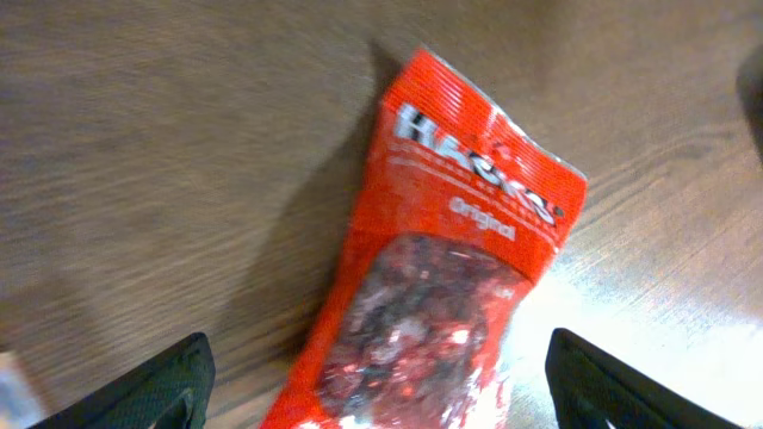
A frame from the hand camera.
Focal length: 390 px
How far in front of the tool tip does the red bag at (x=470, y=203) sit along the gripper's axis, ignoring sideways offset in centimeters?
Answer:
6.8 cm
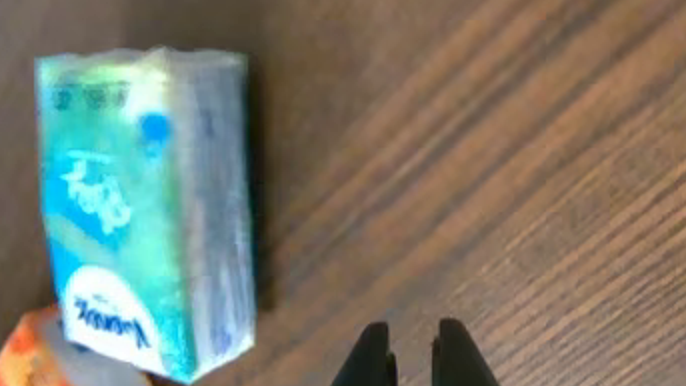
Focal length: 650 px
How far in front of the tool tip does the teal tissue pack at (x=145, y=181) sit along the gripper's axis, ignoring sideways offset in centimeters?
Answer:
5.1 cm
